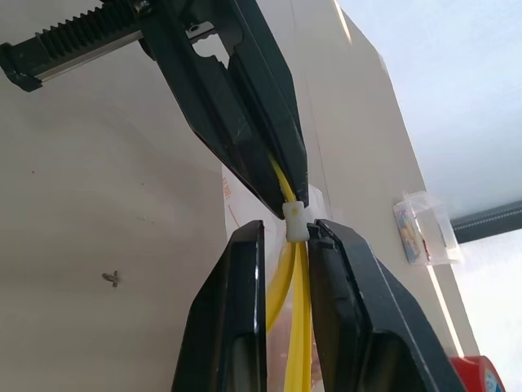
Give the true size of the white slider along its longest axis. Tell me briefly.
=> Probably 1.1cm.
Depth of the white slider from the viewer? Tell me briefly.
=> Its depth is about 9.1cm.
